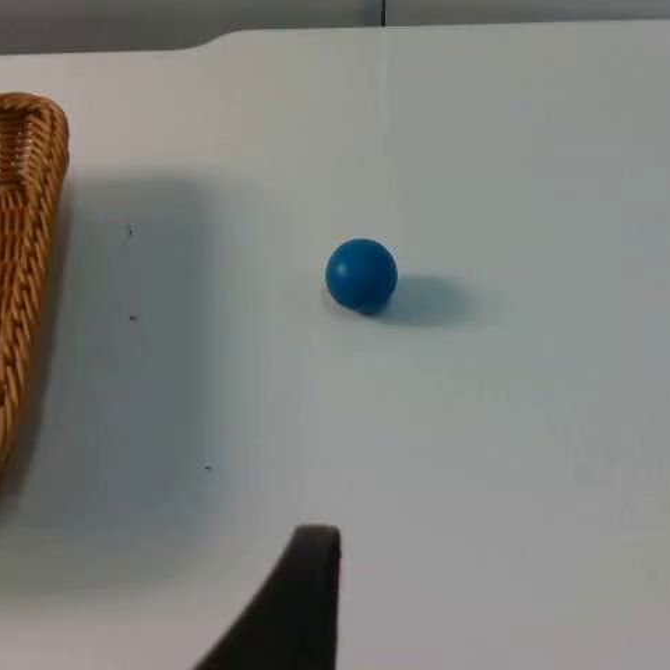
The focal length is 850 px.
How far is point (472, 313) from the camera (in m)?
0.50
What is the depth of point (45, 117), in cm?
50.6
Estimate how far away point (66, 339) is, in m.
0.48
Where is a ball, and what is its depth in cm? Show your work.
Pixel: (360, 274)
Edges: (346, 309), (376, 242)
Apparent span = √((376 - 346)² + (309 - 242)²) = 73 px
True span ≈ 4.2 cm
Depth = focal length · true span / apparent span = 850 · 4.2 / 73 = 48.9 cm
